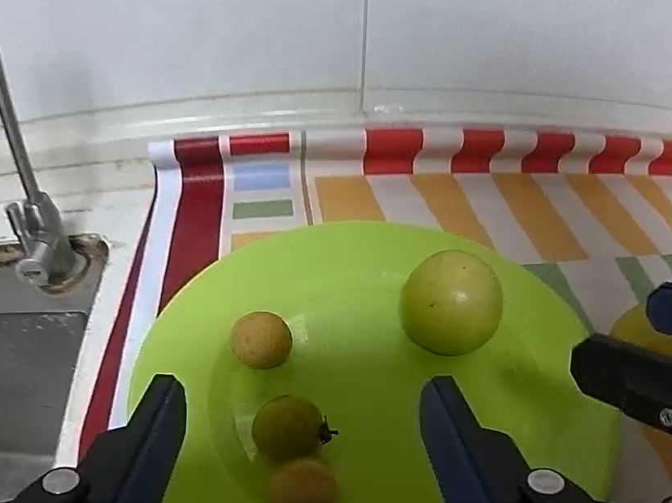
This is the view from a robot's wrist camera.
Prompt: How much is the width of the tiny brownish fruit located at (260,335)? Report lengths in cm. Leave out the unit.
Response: 2.8

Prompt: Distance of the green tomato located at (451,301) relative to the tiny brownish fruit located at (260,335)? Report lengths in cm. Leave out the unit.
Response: 8.7

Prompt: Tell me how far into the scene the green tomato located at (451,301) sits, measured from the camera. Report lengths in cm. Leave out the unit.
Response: 21.7

